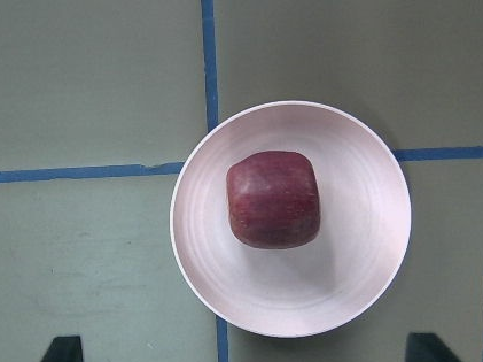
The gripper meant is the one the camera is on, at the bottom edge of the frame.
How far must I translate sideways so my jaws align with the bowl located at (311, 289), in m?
right 0.075 m

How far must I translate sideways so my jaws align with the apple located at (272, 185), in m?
right 0.032 m

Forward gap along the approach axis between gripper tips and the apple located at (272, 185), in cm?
23.2 cm

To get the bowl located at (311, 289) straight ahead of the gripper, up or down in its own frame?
down

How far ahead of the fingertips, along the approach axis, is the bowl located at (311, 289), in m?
0.300 m

